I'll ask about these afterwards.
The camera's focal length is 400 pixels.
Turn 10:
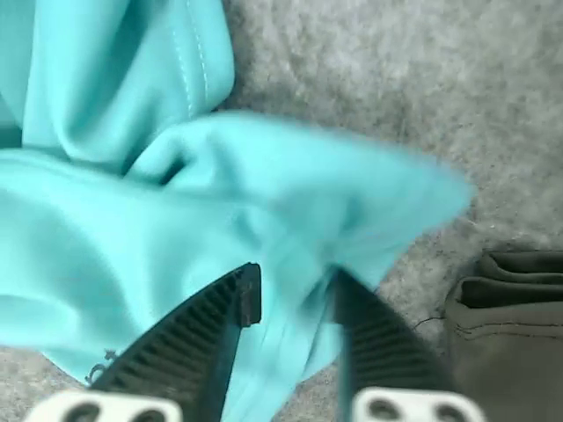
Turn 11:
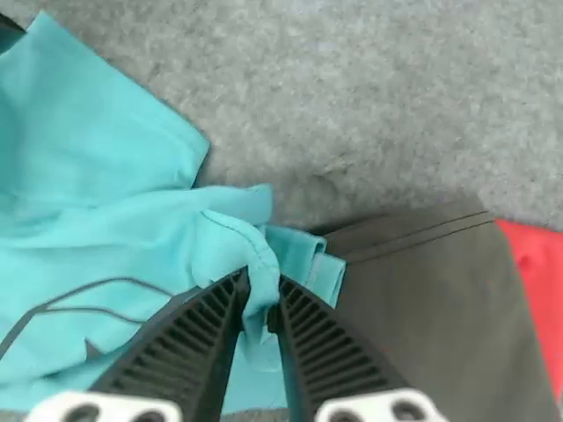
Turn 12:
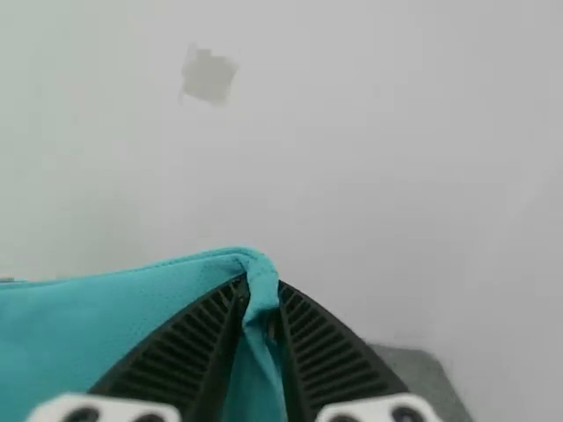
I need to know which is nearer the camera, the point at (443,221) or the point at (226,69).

point at (226,69)

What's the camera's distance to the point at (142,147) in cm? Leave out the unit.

52.3

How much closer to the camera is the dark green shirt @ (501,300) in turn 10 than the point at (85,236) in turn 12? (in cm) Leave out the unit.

42.8

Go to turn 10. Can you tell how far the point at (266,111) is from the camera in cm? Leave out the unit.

13.7

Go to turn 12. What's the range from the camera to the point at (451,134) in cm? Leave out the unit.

53.6

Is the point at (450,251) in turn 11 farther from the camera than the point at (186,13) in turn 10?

yep

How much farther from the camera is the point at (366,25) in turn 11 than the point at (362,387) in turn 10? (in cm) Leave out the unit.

17.8

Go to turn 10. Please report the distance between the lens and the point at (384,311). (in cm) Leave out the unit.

10.6

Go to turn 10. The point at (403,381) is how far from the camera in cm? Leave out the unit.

8.3

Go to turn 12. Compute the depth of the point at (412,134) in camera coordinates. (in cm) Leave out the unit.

53.6

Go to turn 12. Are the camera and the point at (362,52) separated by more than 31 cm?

yep

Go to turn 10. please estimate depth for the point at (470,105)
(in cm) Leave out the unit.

13.7

